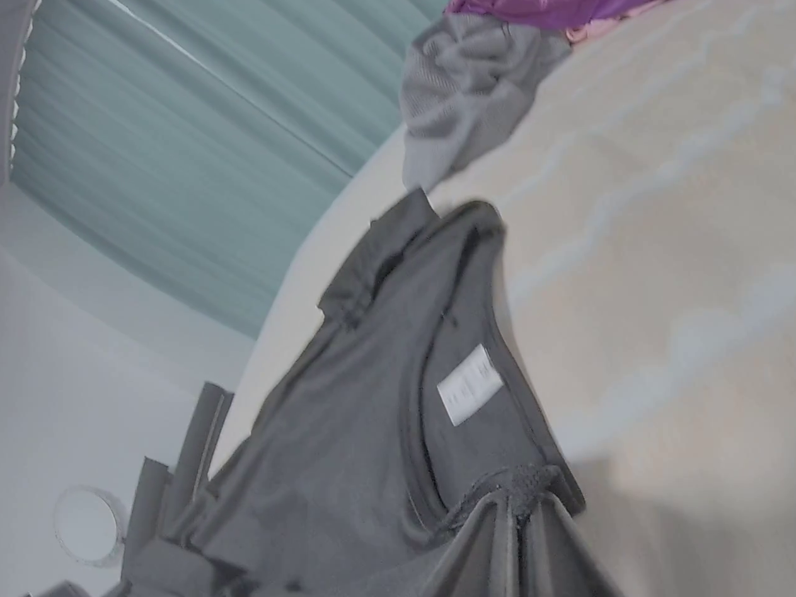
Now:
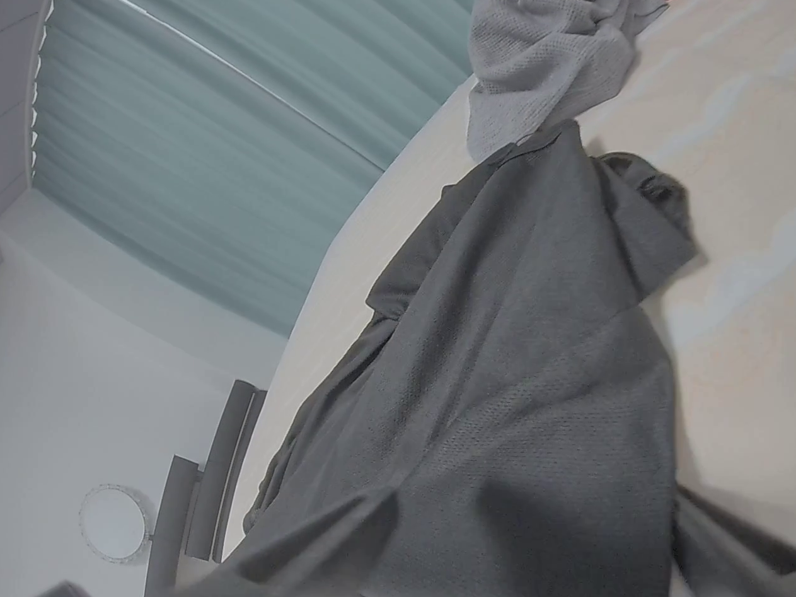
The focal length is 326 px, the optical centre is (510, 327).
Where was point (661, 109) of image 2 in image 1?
[520, 161]
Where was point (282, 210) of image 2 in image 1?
[253, 214]
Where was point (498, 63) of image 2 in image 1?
[420, 115]
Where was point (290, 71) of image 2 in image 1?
[264, 79]
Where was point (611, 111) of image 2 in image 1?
[492, 160]
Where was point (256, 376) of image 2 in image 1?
[225, 379]
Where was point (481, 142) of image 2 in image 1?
[410, 176]
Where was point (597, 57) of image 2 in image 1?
[486, 116]
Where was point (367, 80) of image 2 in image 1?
[338, 90]
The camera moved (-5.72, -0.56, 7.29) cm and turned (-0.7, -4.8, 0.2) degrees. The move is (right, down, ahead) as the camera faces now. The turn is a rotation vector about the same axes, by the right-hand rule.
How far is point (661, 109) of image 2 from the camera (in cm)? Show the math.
Match in image 1: (520, 161)
Lens distortion: too large to triangulate
Depth ≈ 14.9 cm
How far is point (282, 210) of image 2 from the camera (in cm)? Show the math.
Match in image 1: (253, 214)
Lens distortion: too large to triangulate
Depth ≈ 150.4 cm
